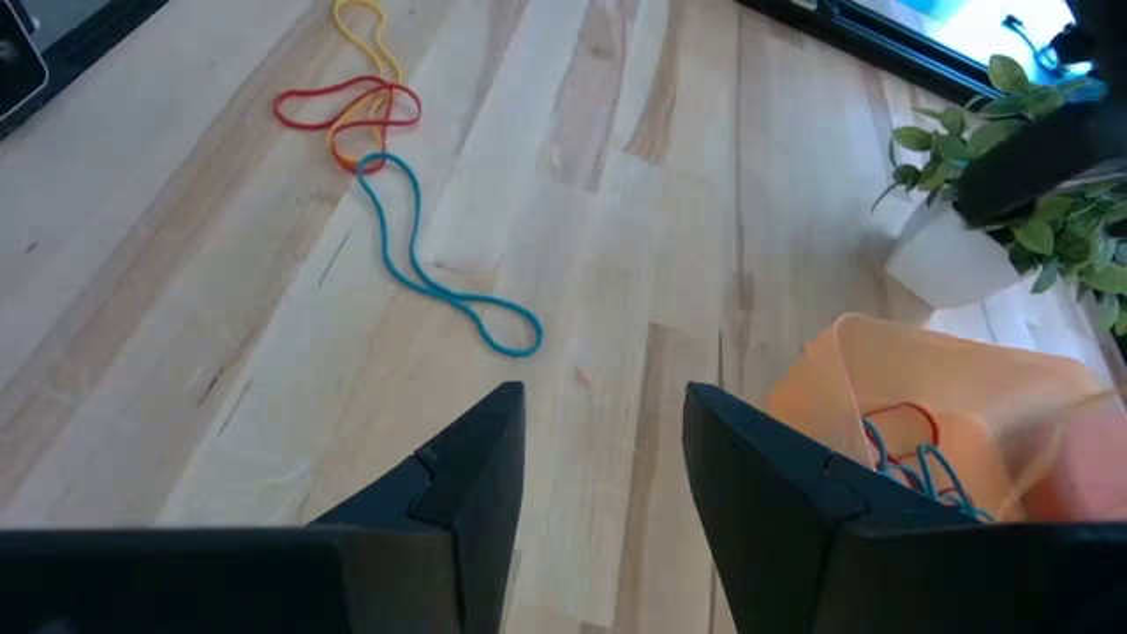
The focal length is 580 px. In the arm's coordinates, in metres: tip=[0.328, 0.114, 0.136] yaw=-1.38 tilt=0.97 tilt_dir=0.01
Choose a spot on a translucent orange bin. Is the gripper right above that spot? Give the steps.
Translucent orange bin: at (1027, 412)
Spot straight below the gripper: (490, 558)
Offset right in the image ≈ 0.326 m
Offset up in the image ≈ 0.099 m
Image right, in the arm's axes = (cos(yaw), sin(yaw)) = (cos(-1.38), sin(-1.38)) = (0.190, -0.982)
Image up, in the arm's axes = (-sin(yaw), cos(yaw)) = (0.982, 0.190)
Move = offset right × image right + offset up × image up = 0.326 × (0.190, -0.982) + 0.099 × (0.982, 0.190) = (0.159, -0.301) m
New position = tip + move = (0.328, 0.114) + (0.159, -0.301) = (0.487, -0.187) m
Distance to move = √(0.159² + (-0.301)²) = 0.340 m
Lined up (within 0.02 m)? 0.340 ≥ 0.02, so no
